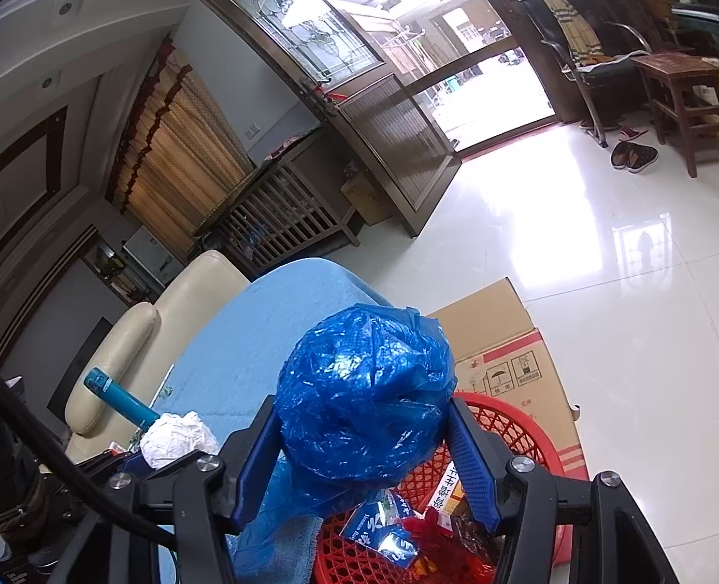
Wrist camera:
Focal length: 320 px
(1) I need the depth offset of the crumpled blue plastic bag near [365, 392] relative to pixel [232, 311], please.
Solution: -750 mm.
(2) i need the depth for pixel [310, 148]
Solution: 2179 mm.
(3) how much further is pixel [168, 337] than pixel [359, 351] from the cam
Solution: 856 mm.
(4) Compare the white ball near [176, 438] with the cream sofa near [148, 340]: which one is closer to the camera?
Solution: The white ball.
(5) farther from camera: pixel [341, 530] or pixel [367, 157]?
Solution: Pixel [367, 157].
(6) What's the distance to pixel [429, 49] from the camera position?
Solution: 1888 mm.
